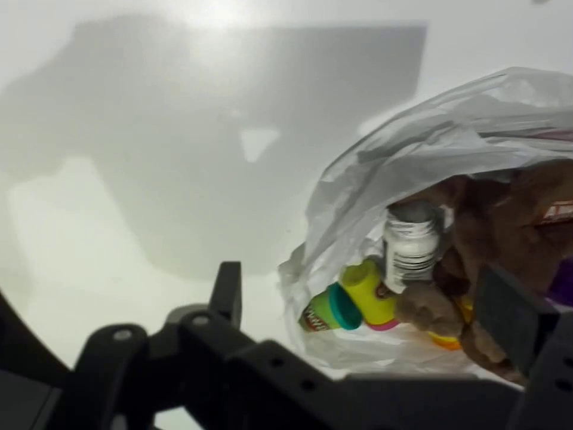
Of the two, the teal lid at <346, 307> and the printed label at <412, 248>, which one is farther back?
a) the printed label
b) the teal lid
b
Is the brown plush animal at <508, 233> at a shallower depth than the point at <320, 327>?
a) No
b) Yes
b
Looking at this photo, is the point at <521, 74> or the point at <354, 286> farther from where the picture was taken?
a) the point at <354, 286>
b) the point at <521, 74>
a
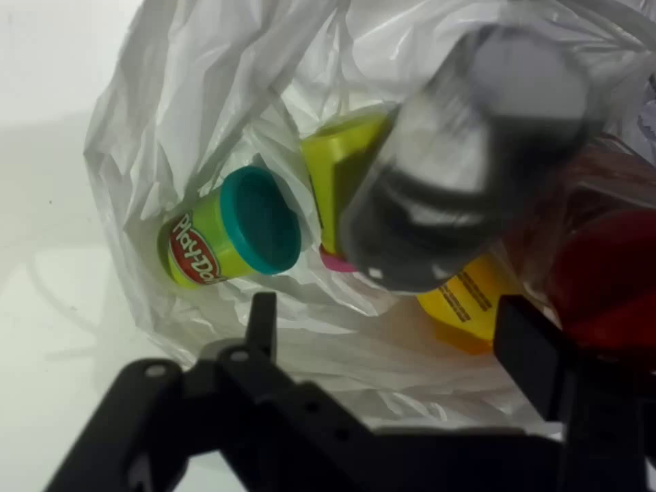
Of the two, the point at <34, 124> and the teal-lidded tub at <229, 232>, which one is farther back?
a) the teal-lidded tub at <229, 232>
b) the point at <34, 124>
b
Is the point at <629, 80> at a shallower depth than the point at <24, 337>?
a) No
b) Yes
b
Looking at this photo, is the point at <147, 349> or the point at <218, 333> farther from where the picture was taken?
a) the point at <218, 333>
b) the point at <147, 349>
b
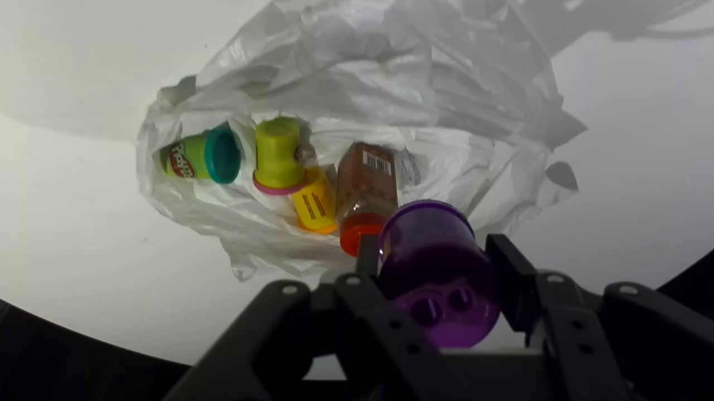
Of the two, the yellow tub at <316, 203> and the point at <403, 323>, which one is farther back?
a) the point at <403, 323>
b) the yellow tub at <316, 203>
b
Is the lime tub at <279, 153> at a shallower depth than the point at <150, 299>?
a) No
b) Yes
b
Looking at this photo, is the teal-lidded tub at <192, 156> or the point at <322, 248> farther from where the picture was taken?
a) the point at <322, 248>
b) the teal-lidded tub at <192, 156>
a
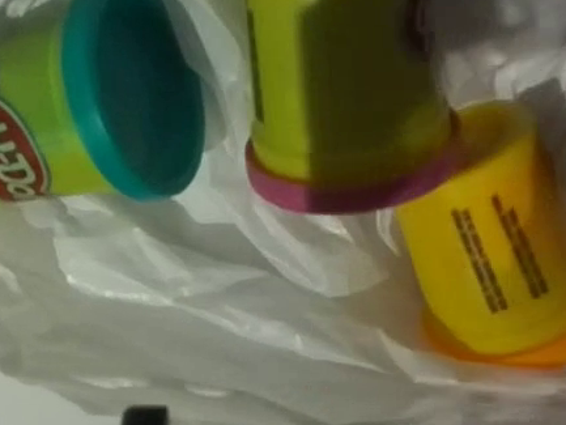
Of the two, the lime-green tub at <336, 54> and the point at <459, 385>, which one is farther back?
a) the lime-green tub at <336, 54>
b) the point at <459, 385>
b
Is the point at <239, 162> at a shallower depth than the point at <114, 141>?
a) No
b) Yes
a
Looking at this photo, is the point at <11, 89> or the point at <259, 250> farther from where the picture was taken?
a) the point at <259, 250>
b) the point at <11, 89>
a
